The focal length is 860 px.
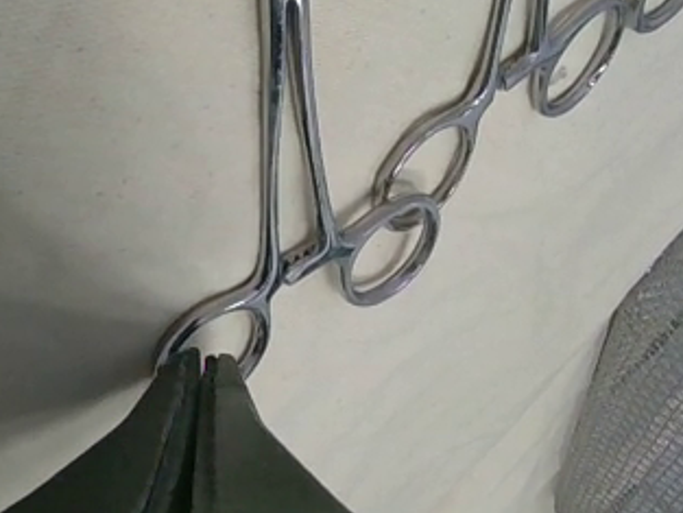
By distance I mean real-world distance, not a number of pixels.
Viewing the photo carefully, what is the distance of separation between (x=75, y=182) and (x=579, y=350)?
0.872 feet

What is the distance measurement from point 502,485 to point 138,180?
0.344 m

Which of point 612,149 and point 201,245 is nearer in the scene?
point 201,245

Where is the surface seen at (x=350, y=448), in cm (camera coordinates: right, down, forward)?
(0.2, 5.3, 24.0)

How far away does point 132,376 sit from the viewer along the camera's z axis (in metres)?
0.139

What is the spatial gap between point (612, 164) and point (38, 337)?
16.4 cm

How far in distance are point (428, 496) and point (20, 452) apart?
230 millimetres

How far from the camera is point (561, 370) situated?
34.0cm

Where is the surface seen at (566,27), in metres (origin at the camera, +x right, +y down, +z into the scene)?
(0.041, -0.042, 0.163)

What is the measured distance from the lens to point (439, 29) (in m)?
0.137

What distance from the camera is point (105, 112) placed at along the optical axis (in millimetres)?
100

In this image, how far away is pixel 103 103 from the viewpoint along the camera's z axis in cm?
9.9

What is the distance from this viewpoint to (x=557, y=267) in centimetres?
25.7

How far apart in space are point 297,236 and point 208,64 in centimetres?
4.8

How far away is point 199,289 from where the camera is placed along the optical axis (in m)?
0.138

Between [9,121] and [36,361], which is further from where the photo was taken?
[36,361]

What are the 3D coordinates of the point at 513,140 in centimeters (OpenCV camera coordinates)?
(3.5, -2.4, 18.3)

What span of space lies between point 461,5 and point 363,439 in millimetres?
139

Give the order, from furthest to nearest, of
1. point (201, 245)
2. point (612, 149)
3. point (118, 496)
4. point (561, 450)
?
point (561, 450), point (612, 149), point (201, 245), point (118, 496)

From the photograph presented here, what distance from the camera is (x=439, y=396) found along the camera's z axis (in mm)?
262

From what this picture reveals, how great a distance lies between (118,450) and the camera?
0.310 feet

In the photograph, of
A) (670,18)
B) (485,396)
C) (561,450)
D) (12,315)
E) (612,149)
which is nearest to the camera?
(12,315)

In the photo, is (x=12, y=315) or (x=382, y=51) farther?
(x=382, y=51)
